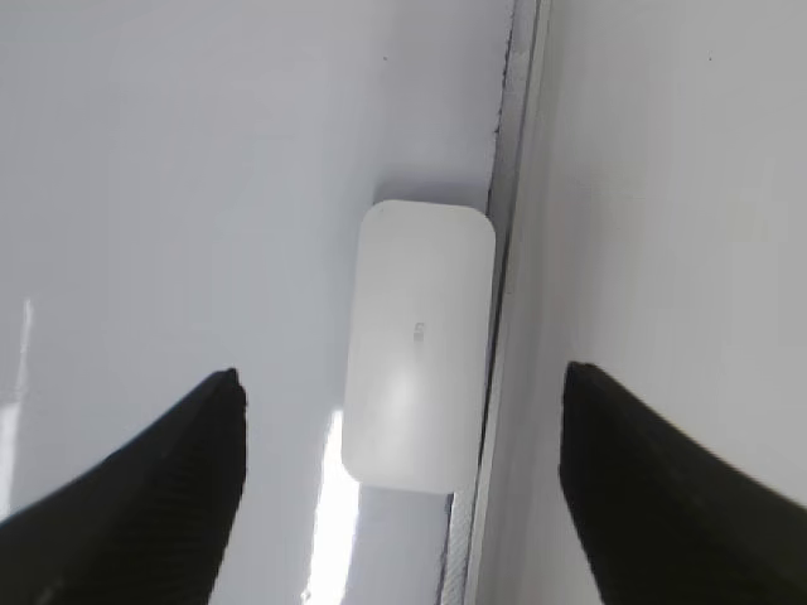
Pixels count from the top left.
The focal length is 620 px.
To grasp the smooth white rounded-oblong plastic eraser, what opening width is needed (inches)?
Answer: 2.5 inches.
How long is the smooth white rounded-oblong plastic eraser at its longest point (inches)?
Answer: 5.3 inches.
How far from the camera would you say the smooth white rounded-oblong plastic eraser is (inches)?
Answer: 11.4 inches.
